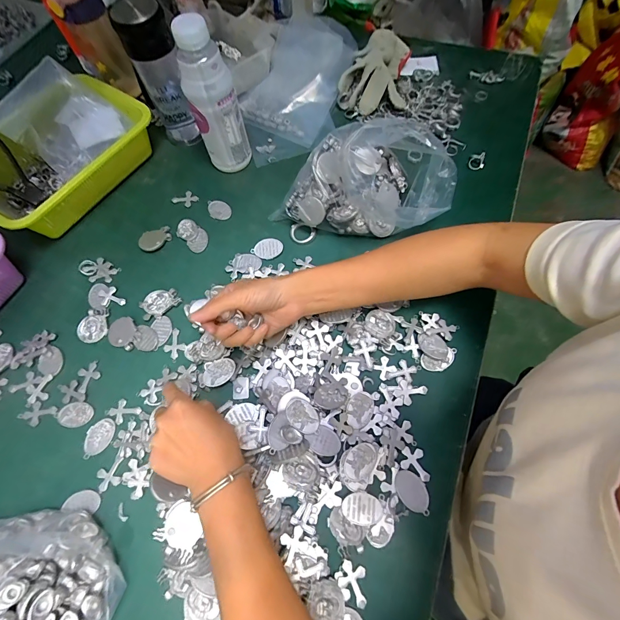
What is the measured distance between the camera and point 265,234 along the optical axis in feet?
1.63

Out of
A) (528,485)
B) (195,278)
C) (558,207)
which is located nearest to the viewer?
(528,485)

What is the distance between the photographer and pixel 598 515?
190 millimetres

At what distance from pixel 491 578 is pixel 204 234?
1.618 ft

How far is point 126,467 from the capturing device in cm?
37.5

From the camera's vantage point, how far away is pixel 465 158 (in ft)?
1.74

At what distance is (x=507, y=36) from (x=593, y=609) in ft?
5.45

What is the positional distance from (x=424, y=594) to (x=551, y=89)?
1.68 meters

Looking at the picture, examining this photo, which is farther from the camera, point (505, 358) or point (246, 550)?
point (505, 358)

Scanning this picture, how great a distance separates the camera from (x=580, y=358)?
0.791ft

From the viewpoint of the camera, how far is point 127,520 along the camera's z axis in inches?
14.09

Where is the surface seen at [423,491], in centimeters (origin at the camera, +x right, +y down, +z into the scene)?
(12.1, 19.3, 35.3)

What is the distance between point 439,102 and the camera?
0.59 metres

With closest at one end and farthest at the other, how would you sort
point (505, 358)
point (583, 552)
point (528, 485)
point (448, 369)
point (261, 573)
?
point (583, 552)
point (528, 485)
point (261, 573)
point (448, 369)
point (505, 358)

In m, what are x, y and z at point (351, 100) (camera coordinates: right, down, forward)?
(0.073, -0.365, 0.578)

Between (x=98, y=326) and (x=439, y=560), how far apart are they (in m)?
0.48

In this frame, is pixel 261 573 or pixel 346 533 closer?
pixel 261 573

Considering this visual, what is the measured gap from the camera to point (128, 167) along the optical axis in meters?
0.54

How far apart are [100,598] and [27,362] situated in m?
0.29

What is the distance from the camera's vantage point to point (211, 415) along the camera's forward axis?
329 mm

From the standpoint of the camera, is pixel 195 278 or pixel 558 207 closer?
pixel 195 278

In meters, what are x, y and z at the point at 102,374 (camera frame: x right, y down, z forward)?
(-0.263, 0.082, 0.422)

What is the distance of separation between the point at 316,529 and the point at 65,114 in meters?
0.68
